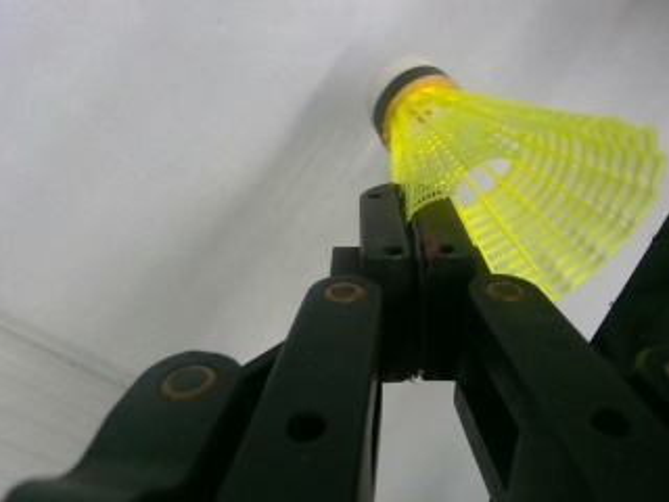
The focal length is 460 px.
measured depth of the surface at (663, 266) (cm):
25.1
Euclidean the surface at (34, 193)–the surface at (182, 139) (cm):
5.0
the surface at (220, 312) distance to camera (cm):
17.2
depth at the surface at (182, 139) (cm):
16.3
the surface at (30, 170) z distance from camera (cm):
15.8
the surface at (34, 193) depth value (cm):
15.9
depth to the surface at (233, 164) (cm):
16.7
